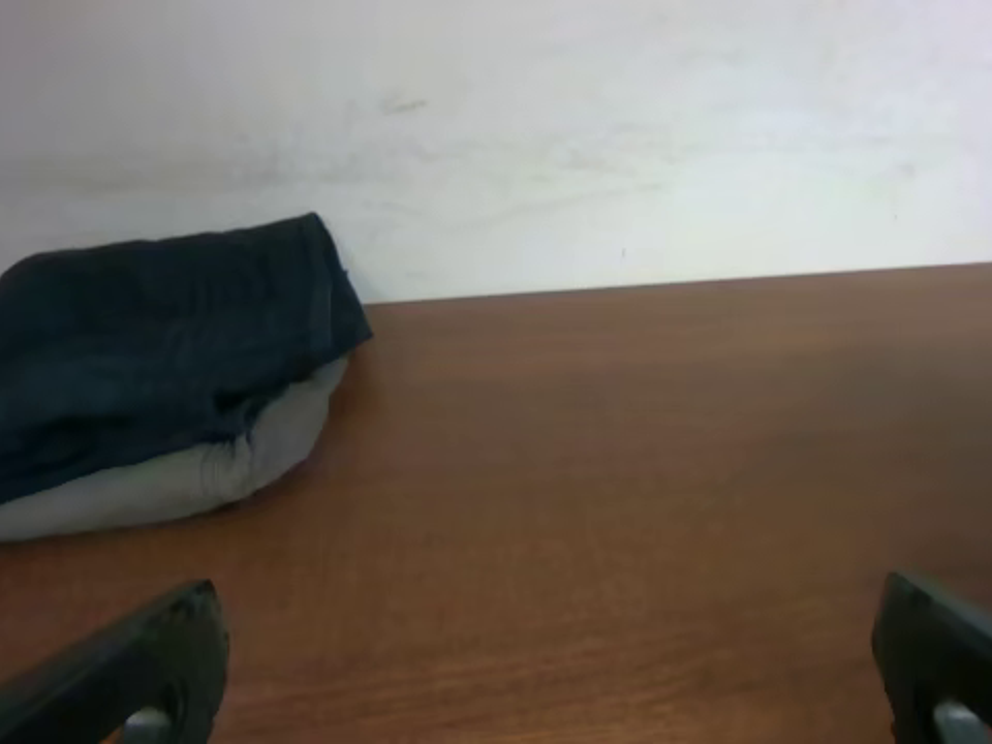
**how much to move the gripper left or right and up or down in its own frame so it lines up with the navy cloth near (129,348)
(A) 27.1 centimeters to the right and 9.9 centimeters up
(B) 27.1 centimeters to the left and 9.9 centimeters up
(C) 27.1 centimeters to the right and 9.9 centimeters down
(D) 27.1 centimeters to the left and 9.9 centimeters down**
D

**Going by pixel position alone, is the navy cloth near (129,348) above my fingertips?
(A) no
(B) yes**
B

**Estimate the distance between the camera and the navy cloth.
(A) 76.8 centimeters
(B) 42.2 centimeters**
B

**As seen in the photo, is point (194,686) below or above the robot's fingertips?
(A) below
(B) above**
A

